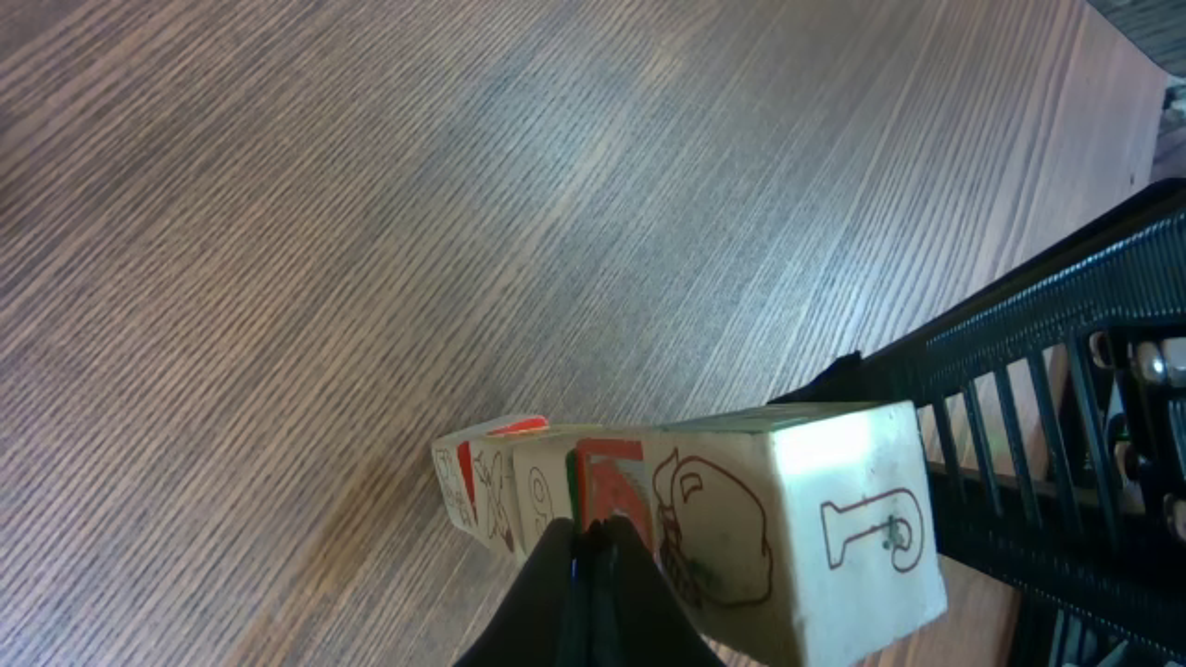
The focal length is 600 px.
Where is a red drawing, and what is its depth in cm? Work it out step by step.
Position in the image: (714, 549)
Edges: (707, 461), (722, 606)
Span in pixels = sqrt((722 - 707)**2 + (606 - 461)**2) = 146 px
Physical span ~ 2.1 cm
Distance from the camera = focal length * physical span / span in pixels = 600 * 2.1 / 146 = 8.6 cm
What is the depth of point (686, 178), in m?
0.268
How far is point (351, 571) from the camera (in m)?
0.185
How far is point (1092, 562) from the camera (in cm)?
8.7
